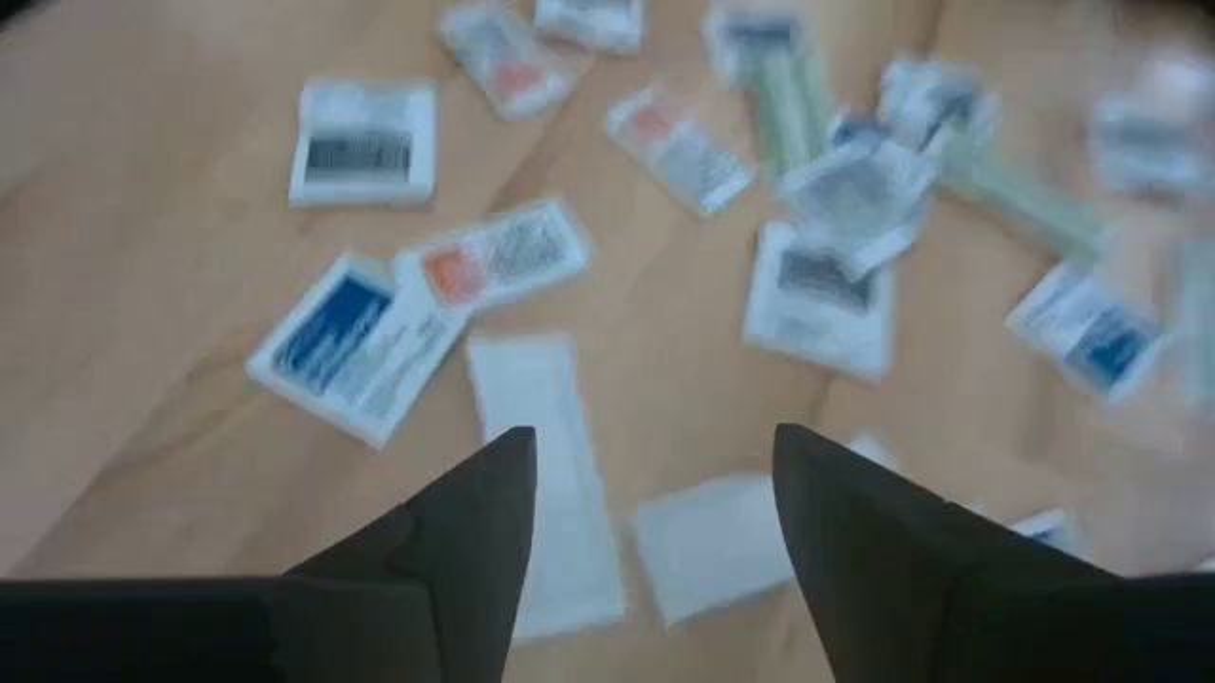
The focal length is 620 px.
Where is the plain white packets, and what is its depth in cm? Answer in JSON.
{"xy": [551, 475], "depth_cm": 18.6}
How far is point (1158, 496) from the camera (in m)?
0.215
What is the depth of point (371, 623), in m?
0.044
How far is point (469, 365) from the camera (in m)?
0.198
